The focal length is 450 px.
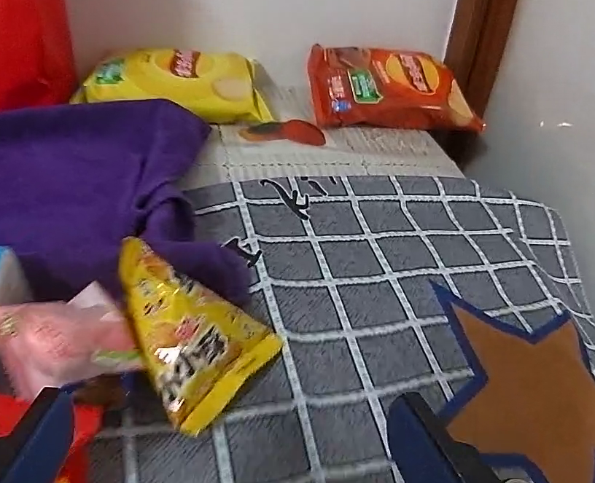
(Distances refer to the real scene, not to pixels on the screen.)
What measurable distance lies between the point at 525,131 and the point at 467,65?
0.380 feet

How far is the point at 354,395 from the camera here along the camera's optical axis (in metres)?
0.217

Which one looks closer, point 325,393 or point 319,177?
point 325,393

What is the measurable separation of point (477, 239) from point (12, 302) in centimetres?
31.8

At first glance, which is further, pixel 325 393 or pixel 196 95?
pixel 196 95

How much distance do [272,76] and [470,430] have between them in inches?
17.16

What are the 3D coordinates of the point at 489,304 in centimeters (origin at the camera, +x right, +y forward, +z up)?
(13.1, 28.4, -4.0)

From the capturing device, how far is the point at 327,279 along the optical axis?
0.276 m

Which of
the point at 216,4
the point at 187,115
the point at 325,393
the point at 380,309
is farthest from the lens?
the point at 216,4

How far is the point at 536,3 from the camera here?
0.405m

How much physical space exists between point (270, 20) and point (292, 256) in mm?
316

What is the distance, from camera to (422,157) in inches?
17.03

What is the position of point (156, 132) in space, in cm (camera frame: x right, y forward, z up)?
(-11.1, 34.3, 8.9)

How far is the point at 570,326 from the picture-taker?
10.96 inches

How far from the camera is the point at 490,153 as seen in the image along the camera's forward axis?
0.535 metres

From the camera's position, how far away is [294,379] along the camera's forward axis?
0.715 ft

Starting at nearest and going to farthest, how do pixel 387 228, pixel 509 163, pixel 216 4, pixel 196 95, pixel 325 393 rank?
pixel 325 393 → pixel 387 228 → pixel 196 95 → pixel 216 4 → pixel 509 163

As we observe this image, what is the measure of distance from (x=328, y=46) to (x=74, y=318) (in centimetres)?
44.1

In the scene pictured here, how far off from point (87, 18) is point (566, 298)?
540 millimetres

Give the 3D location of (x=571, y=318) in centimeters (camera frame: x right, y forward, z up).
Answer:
(20.6, 28.7, -5.2)

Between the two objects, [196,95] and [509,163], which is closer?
[196,95]

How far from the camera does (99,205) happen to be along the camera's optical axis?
29.8cm

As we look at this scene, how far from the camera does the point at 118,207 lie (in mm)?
295
